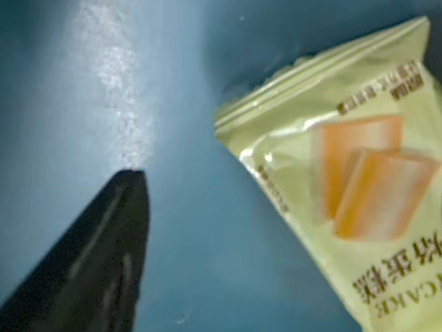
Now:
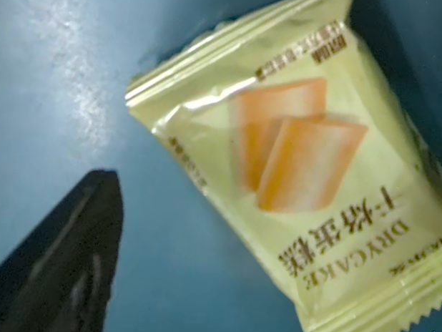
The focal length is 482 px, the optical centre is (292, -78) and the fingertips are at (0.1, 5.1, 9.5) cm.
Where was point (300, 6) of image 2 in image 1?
[377, 45]
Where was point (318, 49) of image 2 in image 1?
[397, 86]
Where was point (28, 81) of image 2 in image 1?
[123, 107]
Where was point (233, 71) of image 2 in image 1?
[316, 104]
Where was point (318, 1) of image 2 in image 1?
[394, 41]
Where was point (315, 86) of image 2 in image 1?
[392, 121]
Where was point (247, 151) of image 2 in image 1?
[327, 181]
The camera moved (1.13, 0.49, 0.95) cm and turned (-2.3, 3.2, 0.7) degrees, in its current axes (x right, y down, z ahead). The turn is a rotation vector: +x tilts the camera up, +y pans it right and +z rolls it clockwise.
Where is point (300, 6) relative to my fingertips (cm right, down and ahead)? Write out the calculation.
In image 1: (377, 45)
Lens distortion: small
Corrected for the turn = (377, 45) rotated by (2.3, -3.2, -0.7) degrees = (350, 23)
Parallax in x = 350 - 300 = 50 px
Pixels from centre = 350 - 292 = 58 px
Depth = (focal length * move right - pixels from centre * move ahead) / parallax = (482 * 1.13 - 58 * 0.95) / 50 = (544.66 - 55.1) / 50 = 489.56 / 50 = 9.8 cm
Right of the camera = (x - centre x) * depth / focal length = (300 - 292) * 9.8 / 482 = 0.2 cm
Down from the camera = (y - centre y) * depth / focal length = (6 - (-78)) * 9.8 / 482 = 1.7 cm
Offset = (right, down, depth) - fingertips = (0.2, 1.7, 9.8) - (0.1, 5.1, 9.5) = (0.1, -3.4, 0.3) cm
Would closing now pinch that exact spot? no
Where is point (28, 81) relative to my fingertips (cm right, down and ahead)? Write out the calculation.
In image 1: (123, 107)
Lens distortion: small
Corrected for the turn = (123, 107) rotated by (2.3, -3.2, -0.7) degrees = (97, 91)
Parallax in x = 97 - 28 = 69 px
Pixels from centre = 97 - 292 = -195 px
Depth = (focal length * move right - pixels from centre * move ahead) / parallax = (482 * 1.13 - (-195) * 0.95) / 69 = (544.66 - (-185.25)) / 69 = 729.91 / 69 = 10.6 cm
Right of the camera ≈ -5.8 cm
Down from the camera ≈ 3.3 cm
Offset = (right, down, depth) - fingertips = (-5.8, 3.3, 10.6) - (0.1, 5.1, 9.5) = (-5.9, -1.8, 1.1) cm
Would closing now pinch that exact spot? no
